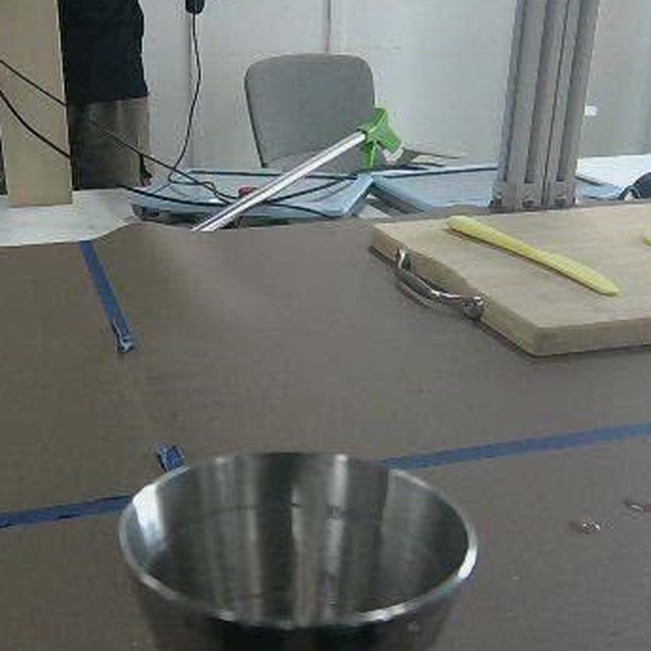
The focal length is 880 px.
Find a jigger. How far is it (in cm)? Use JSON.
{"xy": [301, 578], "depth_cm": 19.4}
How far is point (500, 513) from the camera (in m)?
0.341
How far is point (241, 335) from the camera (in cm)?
51.6
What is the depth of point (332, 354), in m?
0.490
